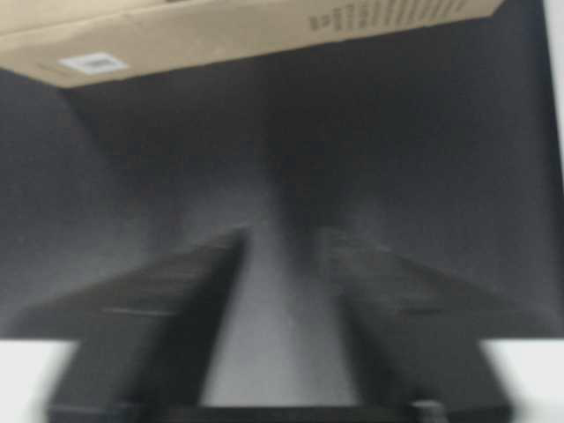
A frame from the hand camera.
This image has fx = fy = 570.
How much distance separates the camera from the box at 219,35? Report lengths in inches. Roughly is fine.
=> 9 in
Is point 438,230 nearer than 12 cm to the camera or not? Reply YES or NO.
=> NO
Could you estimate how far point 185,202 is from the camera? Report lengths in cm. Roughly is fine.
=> 25 cm
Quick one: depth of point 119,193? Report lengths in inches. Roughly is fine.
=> 10 in
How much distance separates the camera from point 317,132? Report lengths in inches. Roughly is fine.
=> 10 in
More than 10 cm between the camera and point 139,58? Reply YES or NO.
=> YES
